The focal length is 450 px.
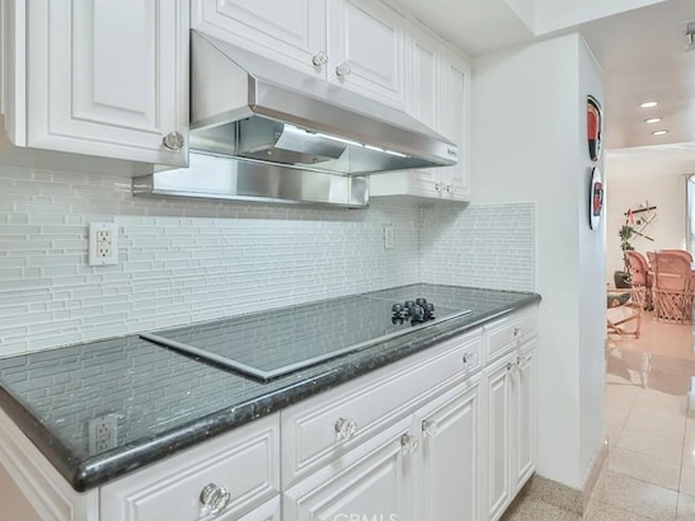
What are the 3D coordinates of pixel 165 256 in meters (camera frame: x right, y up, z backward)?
(-0.58, 0.01, -1.45)

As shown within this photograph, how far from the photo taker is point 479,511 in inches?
64.3

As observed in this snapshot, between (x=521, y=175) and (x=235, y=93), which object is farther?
(x=521, y=175)

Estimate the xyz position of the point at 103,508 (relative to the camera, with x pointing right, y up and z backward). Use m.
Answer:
(-0.35, -0.36, -0.66)

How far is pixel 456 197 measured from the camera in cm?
224

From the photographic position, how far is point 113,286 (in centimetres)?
133

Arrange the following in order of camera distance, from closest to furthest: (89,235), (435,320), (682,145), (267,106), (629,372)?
(267,106), (89,235), (435,320), (629,372), (682,145)

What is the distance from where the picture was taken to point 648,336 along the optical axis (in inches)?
207

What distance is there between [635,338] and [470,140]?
4.15m

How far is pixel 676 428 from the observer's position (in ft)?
9.06

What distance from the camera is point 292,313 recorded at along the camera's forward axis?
5.74ft

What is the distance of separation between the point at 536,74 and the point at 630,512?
2.06m

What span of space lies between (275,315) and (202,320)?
27cm

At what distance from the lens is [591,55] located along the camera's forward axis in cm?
222

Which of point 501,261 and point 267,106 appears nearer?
point 267,106

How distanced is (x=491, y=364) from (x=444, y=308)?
0.93ft

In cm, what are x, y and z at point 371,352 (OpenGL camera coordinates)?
(6, -24, -117)

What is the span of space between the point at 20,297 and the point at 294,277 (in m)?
0.93

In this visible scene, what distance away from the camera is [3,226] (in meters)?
1.15

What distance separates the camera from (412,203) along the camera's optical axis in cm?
250

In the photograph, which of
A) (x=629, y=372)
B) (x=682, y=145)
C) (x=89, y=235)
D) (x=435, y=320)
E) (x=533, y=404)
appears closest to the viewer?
(x=89, y=235)

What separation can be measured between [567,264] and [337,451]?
151 cm

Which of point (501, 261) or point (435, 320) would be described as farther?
point (501, 261)
